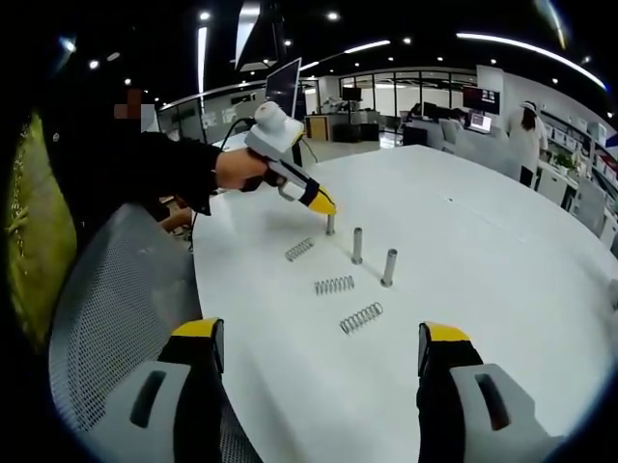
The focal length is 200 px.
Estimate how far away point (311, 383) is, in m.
0.17
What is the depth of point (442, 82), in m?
3.75
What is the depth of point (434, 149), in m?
0.94
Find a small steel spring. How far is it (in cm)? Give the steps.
Pixel: (305, 245)
Endpoints: (286, 258), (313, 240)
Apparent size = sqrt((313 - 286)**2 + (258 - 240)**2) = 32 px
Physical size ~ 5.8 cm
Distance from the camera = focal length * physical size / apparent size = 200 * 5.8 / 32 = 36.2 cm
